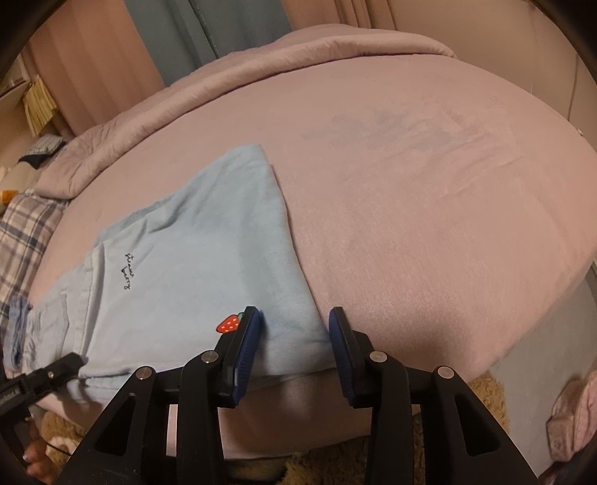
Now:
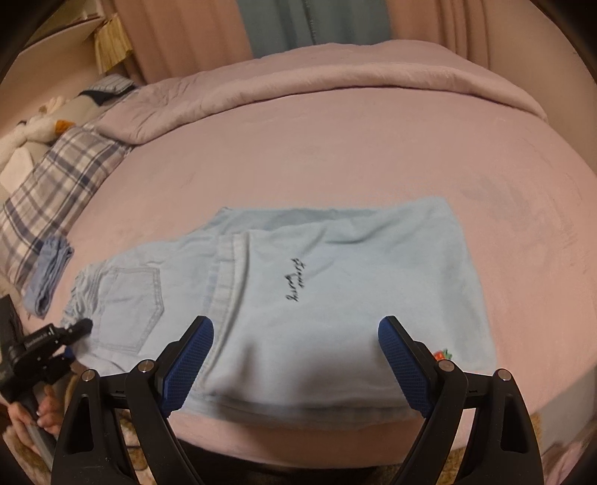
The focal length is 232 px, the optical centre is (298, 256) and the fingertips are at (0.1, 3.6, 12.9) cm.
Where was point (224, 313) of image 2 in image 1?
[85, 311]
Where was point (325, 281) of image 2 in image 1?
[146, 265]
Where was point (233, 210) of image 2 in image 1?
[103, 230]
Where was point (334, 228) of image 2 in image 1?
[152, 218]
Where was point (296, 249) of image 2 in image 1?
[128, 246]
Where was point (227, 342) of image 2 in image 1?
[92, 334]
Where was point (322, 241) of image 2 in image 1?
[146, 232]
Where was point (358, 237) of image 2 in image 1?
[167, 218]
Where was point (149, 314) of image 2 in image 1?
[61, 330]
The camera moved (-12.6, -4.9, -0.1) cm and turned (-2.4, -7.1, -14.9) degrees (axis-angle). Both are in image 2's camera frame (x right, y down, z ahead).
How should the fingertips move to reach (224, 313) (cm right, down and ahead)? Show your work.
Match in image 1: (85, 311)
Lens distortion: too large to triangulate
Depth by eye ≈ 16.8 cm
Right of the camera ≈ -5.7 cm
Down from the camera ≈ 4.3 cm
From the fingertips = (right, down, depth) - fingertips = (-5.7, 4.3, 16.8) - (0.1, 3.6, 12.9) = (-5.8, 0.7, 3.9) cm
Is that point where the fingertips would close? no
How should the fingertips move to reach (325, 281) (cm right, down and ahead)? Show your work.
Match in image 1: (146, 265)
Lens distortion: too large to triangulate
Depth by eye ≈ 17.8 cm
Right of the camera = (x - centre x) · depth / focal length = (325 - 298) · 17.8 / 232 = 2.1 cm
Down from the camera = (y - centre y) · depth / focal length = (281 - 256) · 17.8 / 232 = 1.9 cm
From the fingertips = (right, down, depth) - fingertips = (2.1, 1.9, 17.8) - (0.1, 3.6, 12.9) = (2.0, -1.7, 4.9) cm
Is that point where the fingertips would close? no
